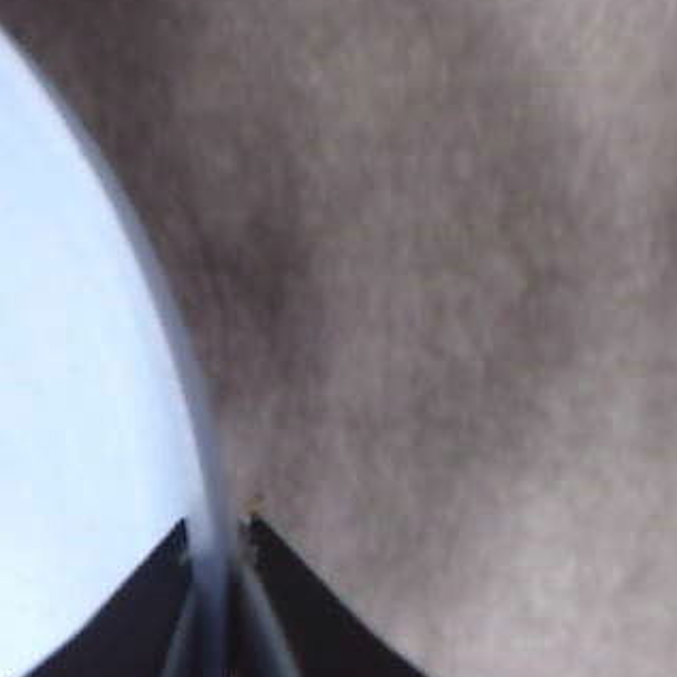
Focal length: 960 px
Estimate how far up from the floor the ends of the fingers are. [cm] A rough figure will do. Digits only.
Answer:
8
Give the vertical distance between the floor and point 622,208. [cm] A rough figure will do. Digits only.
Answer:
0
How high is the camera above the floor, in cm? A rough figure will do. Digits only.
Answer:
20
